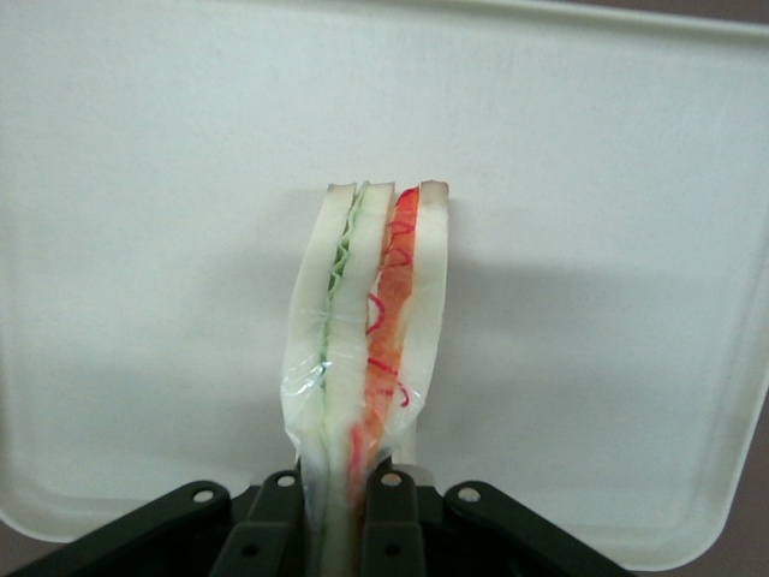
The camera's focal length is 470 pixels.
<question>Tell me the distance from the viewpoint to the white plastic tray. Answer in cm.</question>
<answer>20.2</answer>
